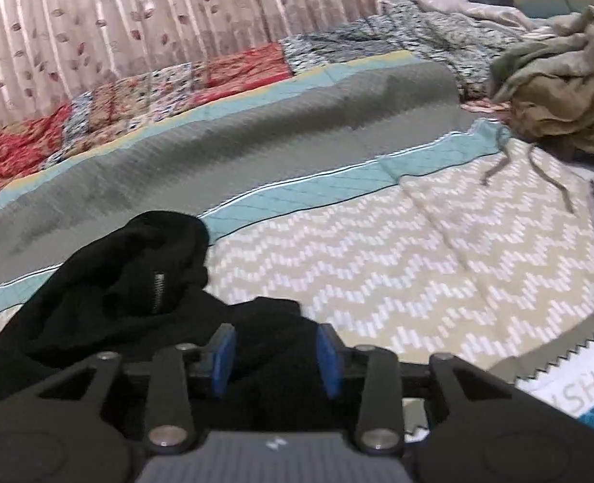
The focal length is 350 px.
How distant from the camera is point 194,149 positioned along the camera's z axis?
1.847 feet

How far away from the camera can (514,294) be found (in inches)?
8.95

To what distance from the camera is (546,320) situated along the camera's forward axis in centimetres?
20.0

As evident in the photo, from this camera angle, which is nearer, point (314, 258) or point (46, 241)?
point (314, 258)

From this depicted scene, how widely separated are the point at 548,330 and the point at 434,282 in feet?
0.327

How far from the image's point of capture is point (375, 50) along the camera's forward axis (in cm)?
73.3

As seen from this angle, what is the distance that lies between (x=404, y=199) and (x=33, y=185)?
2.355 ft

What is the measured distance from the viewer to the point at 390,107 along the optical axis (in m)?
0.566

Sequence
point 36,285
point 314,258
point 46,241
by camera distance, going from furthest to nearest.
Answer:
point 46,241 → point 36,285 → point 314,258

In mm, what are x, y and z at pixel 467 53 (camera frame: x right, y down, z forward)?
(346, -375, 593)

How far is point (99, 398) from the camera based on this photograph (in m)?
0.063

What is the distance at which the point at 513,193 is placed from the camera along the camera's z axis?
325 mm

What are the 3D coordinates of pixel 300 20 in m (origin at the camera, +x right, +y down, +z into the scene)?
(0.025, -0.800, 1.136)

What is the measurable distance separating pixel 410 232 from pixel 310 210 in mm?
125

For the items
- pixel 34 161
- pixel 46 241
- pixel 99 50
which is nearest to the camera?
pixel 46 241

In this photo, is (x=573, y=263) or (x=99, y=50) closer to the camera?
(x=573, y=263)

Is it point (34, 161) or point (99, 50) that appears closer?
point (34, 161)

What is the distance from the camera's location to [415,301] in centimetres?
25.6

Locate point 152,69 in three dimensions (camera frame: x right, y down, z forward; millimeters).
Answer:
(-499, -611, 1096)

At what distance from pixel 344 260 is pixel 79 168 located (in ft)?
1.775

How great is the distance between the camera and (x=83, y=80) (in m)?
1.033

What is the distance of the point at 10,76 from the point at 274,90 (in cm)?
115.9

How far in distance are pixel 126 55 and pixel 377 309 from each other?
4.051 feet
